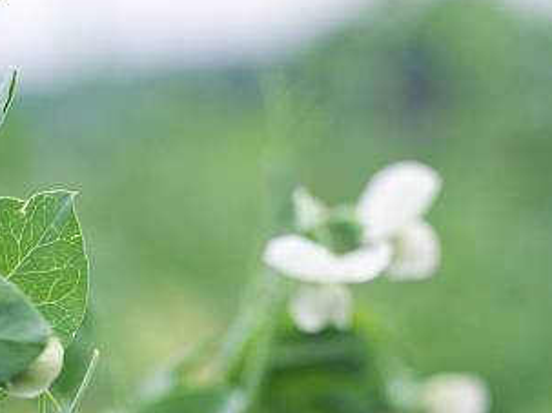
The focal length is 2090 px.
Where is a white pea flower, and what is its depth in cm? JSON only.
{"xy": [372, 233], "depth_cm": 49.0}
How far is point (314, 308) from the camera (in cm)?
49.3
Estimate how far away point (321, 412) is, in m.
0.55
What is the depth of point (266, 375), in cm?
54.6
